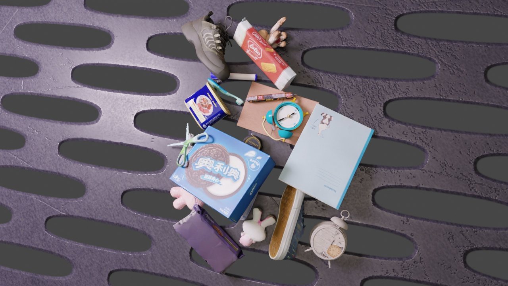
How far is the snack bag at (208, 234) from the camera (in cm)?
104.1
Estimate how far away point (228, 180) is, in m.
0.978
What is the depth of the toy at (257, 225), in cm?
104.9
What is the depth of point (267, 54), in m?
1.036
